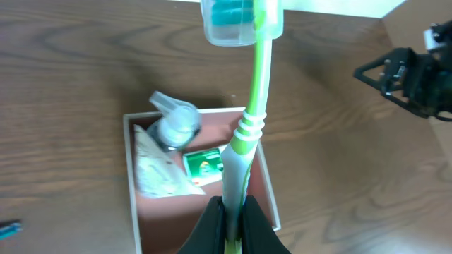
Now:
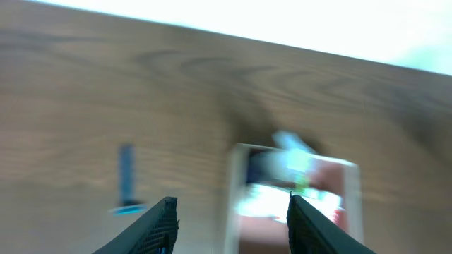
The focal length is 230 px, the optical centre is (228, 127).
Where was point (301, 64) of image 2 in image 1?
[185, 19]
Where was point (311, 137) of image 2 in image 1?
[211, 93]
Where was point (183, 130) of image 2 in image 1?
[57, 119]
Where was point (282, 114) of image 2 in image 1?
[176, 76]
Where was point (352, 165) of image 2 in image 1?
hidden
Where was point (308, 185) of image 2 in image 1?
[218, 140]
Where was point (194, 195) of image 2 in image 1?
[92, 189]
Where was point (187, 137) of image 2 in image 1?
[65, 126]
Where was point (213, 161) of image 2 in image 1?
[106, 144]
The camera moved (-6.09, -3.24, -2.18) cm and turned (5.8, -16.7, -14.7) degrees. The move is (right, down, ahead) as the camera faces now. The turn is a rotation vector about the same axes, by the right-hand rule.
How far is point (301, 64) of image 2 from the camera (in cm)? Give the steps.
In image 1: (185, 19)
Lens distortion: small
Corrected for the turn = (185, 19) rotated by (-5.8, 16.7, 14.7) degrees = (277, 47)
Parallax in x = 277 − 301 = -24 px
Pixels from centre = 277 − 228 = 49 px
Depth = (focal length × move right − pixels from centre × move ahead) / parallax = (230 × (-6.09) − 49 × (-2.18)) / (-24) = (-1400.7 − (-106.82)) / (-24) = -1293.88 / (-24) = 53.9 cm
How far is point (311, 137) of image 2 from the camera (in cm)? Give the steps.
In image 1: (211, 93)
Lens distortion: small
Corrected for the turn = (211, 93) rotated by (-5.8, 16.7, 14.7) degrees = (284, 121)
Parallax in x = 284 − 311 = -27 px
Pixels from centre = 284 − 228 = 56 px
Depth = (focal length × move right − pixels from centre × move ahead) / parallax = (230 × (-6.09) − 56 × (-2.18)) / (-27) = (-1400.7 − (-122.08)) / (-27) = -1278.62 / (-27) = 47.4 cm
